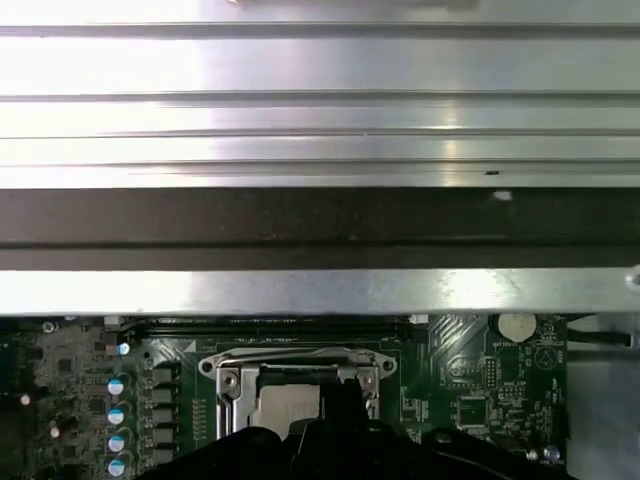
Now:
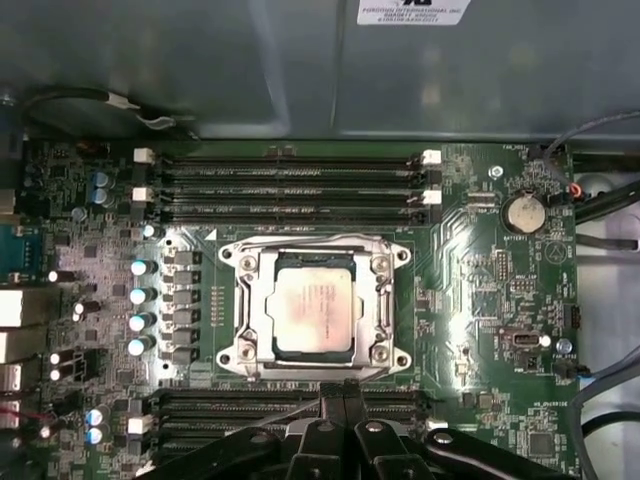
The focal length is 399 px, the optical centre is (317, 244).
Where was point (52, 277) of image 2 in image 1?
[25, 401]
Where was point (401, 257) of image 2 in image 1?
[387, 367]
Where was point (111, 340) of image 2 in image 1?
[91, 456]
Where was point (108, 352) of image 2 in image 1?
[88, 468]
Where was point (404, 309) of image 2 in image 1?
[390, 418]
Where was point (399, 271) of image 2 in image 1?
[385, 381]
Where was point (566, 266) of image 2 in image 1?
[556, 371]
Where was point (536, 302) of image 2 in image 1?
[524, 409]
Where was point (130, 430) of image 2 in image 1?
out of view
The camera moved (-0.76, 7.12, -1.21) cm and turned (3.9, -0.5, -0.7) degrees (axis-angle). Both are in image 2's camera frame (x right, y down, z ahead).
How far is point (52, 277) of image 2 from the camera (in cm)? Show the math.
In image 1: (25, 401)
Lens distortion: small
Corrected for the turn = (25, 401) rotated by (-3.9, 0.5, 0.7) degrees = (20, 428)
Shift in y = 428 - 277 = 151 px
Pixels from centre = 428 - 244 = 184 px
Depth = (focal length · move down - pixels from centre · move ahead) / shift = (399 · 7.12 - 184 · (-1.21)) / 151 = (2840.88 - (-222.64)) / 151 = 3063.52 / 151 = 20.3 cm
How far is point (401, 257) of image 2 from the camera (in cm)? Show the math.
In image 1: (387, 367)
Lens distortion: small
Corrected for the turn = (387, 367) rotated by (-3.9, 0.5, 0.7) degrees = (391, 399)
Shift in y = 399 - 257 = 142 px
Pixels from centre = 399 - 244 = 155 px
Depth = (focal length · move down - pixels from centre · move ahead) / shift = (399 · 7.12 - 155 · (-1.21)) / 142 = (2840.88 - (-187.55)) / 142 = 3028.43 / 142 = 21.3 cm
